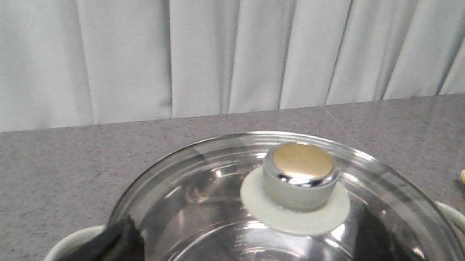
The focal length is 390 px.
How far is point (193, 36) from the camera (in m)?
0.565
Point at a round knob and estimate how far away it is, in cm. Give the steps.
Pixel: (300, 171)
Endpoints: (263, 176), (338, 176)
Span in pixels = 338 - 263 = 75 px
True span ~ 4.4 cm
Distance from the camera = focal length * true span / span in pixels = 390 * 4.4 / 75 = 22.9 cm
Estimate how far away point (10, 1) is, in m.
0.478
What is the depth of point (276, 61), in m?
0.656
